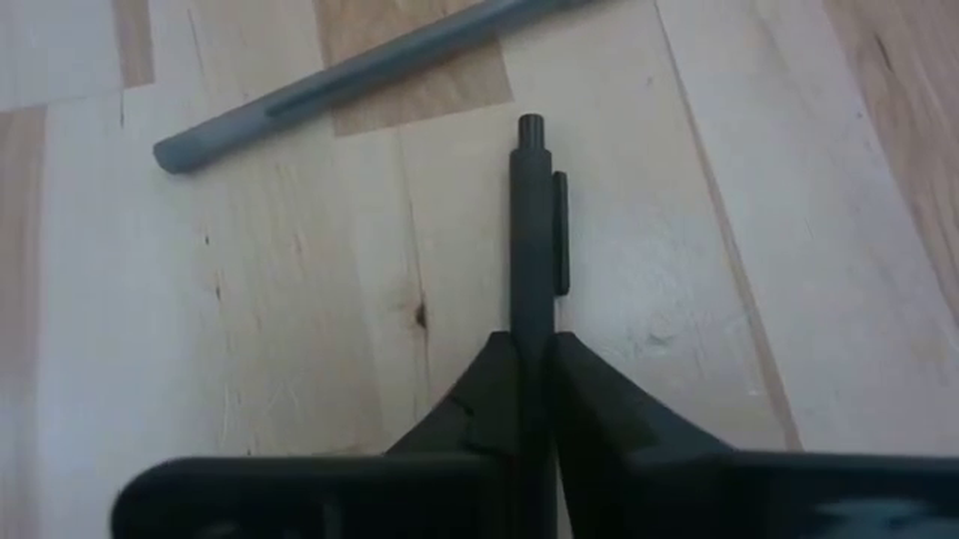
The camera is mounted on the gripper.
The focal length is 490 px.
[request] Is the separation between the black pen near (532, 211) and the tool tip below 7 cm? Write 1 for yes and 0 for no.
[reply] 1
